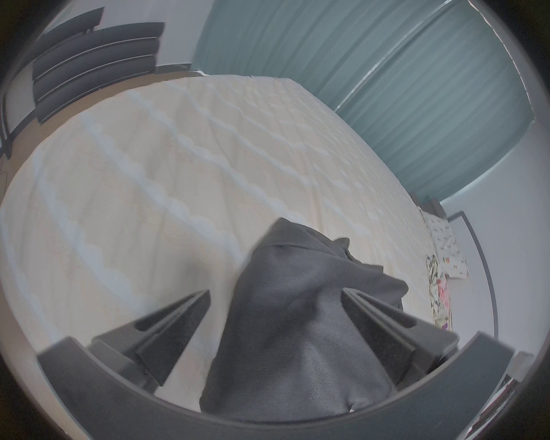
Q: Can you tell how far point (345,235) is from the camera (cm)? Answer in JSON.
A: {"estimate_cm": 21.8}
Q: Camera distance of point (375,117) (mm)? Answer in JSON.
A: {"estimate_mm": 1018}
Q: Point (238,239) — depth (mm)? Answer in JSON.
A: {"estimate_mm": 133}
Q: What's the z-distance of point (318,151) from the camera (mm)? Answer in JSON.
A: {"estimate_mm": 312}
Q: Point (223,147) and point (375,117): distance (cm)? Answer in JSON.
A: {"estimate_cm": 154.7}
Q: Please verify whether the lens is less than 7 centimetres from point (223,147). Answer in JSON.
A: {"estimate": false}
